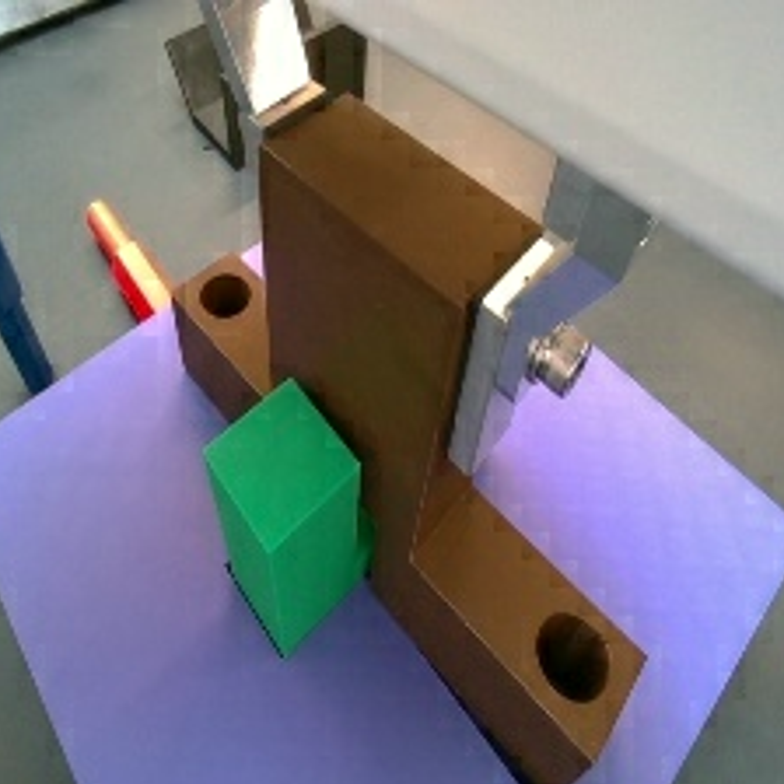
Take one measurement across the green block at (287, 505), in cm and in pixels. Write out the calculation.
Physical size ≈ 5.7 cm
Edge pixels: (237, 424), (342, 594)
Size in the image = √((342 - 237)² + (594 - 424)²) = 200 px
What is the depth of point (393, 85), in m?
0.434
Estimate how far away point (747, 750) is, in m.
0.216
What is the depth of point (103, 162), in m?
0.387
